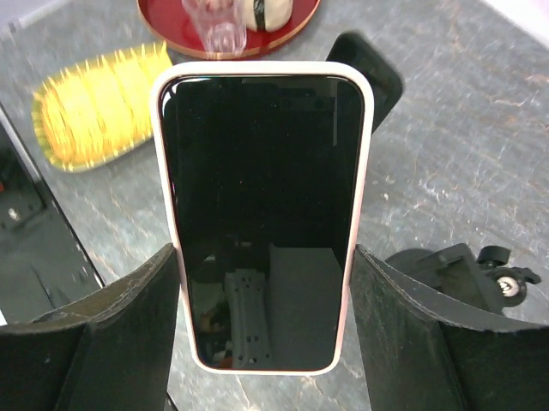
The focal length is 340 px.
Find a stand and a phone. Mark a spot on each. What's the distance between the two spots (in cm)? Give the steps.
Stand: pixel (463, 270), depth ≈ 21.9 cm
Phone: pixel (261, 214), depth ≈ 13.0 cm
Offset across the image ≈ 13.6 cm
Depth offset = 21.9 − 13.0 = 8.9 cm
Straight-line distance = √(offset across the image² + depth offset²) = √(13.6² + 8.9²) = 16.3 cm
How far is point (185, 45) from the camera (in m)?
0.521
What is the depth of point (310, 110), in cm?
11.2
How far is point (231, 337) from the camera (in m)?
0.159
